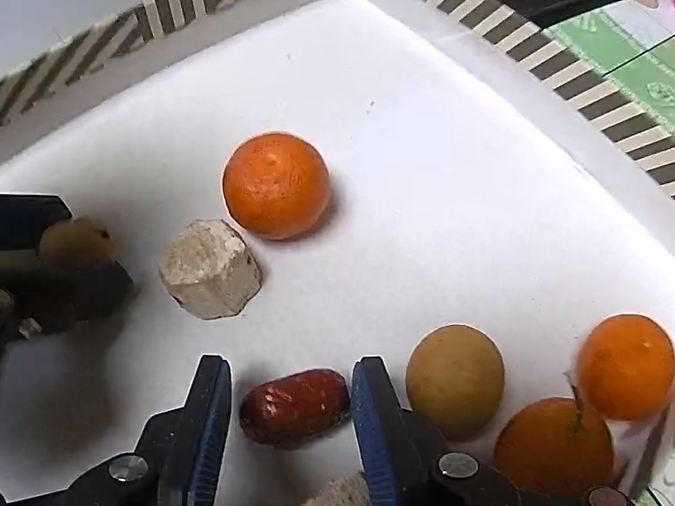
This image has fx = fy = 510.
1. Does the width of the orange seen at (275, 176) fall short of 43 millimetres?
yes
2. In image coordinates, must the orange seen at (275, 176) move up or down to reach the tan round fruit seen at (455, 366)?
down
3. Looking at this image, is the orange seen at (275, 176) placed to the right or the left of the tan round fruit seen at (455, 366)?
left
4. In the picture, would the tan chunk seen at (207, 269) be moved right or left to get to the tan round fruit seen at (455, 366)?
right
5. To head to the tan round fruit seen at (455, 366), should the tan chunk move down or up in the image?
down
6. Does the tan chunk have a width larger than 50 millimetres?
no
